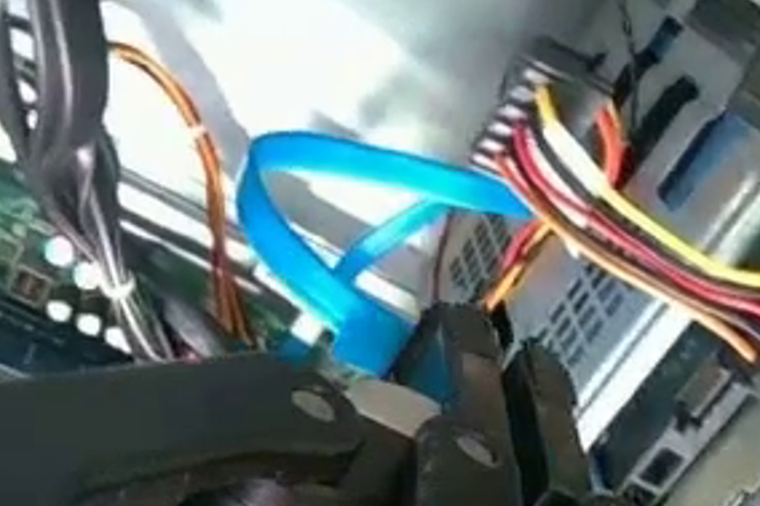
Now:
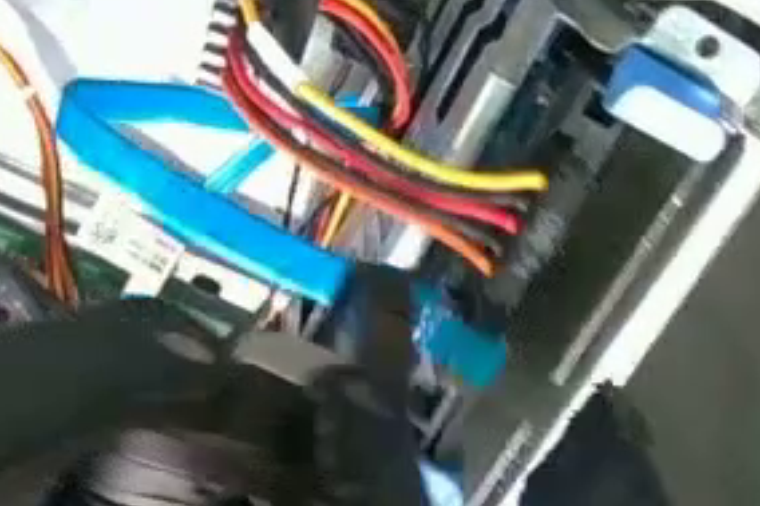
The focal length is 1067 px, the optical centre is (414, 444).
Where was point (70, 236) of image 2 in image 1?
[242, 279]
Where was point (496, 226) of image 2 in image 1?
out of view
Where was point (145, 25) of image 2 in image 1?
[306, 69]
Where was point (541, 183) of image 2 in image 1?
out of view
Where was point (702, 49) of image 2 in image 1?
out of view
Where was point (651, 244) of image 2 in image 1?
out of view
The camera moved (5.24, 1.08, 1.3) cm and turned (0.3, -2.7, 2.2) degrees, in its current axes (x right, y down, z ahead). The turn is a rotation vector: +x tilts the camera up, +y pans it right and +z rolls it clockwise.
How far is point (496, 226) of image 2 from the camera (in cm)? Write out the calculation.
Same point in image 1: out of view, so can't triangulate
Depth: about 15.8 cm
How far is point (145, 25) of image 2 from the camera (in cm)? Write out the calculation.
Same point in image 1: (306, 69)
Lens distortion: small
With the camera's turn undone = (306, 69) rotated by (-0.3, 2.7, -2.2) degrees = (343, 80)
Disparity in x = 343 - 145 = 198 px
Pixels from centre = 343 - 414 = -71 px
Depth = (focal length * move right - pixels from centre * move ahead) / disparity = (1067 * 5.24 - (-71) * 1.3) / 198 = (5591.08 - (-92.3)) / 198 = 5683.38 / 198 = 28.7 cm
